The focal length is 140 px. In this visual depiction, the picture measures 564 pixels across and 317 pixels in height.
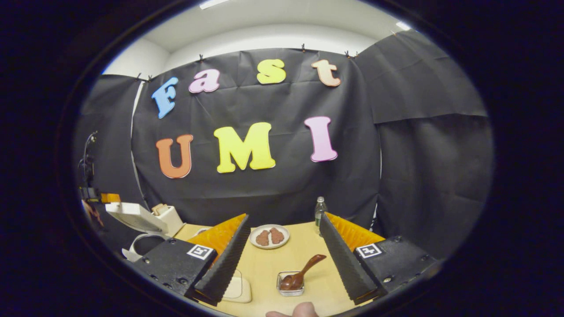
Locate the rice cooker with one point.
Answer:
(139,229)

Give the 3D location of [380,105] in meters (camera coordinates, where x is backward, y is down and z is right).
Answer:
(-0.758, -0.456, 0.691)

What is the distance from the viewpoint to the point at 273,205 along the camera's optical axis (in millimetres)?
844

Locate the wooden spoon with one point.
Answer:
[302,274]

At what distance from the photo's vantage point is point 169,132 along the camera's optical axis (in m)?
0.73

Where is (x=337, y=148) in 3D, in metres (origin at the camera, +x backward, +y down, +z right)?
(-0.876, -0.095, 0.351)

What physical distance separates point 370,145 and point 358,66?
80.6 cm

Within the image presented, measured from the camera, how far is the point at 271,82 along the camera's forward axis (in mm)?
834

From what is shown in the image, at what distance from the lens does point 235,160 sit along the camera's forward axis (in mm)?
832

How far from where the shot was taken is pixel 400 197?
0.66 m

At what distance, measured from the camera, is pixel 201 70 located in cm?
73.6

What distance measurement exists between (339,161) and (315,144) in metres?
0.21

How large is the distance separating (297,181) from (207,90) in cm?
93.9

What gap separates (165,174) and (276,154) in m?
0.80

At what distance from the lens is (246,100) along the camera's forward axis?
0.83 m

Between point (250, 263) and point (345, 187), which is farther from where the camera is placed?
point (345, 187)

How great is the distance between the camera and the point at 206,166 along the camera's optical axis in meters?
0.80

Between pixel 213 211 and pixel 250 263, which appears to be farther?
pixel 213 211

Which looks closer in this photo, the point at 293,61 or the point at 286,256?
the point at 286,256
